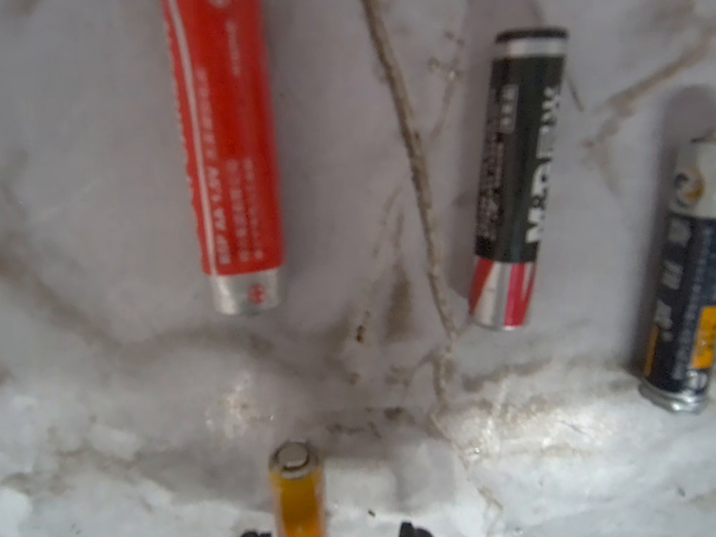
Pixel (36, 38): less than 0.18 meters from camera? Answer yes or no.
Yes.
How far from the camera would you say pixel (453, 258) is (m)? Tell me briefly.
It's 0.085 meters away.
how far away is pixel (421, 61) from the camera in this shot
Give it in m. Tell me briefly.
The camera is 0.075 meters from pixel (421, 61).
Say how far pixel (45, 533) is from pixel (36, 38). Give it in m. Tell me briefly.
Looks like 0.101 meters.
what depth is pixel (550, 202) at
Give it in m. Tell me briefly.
About 0.081 meters from the camera.
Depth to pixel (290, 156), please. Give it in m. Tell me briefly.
About 0.080 meters.
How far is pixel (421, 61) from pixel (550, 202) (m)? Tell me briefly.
It comes to 0.031 meters.
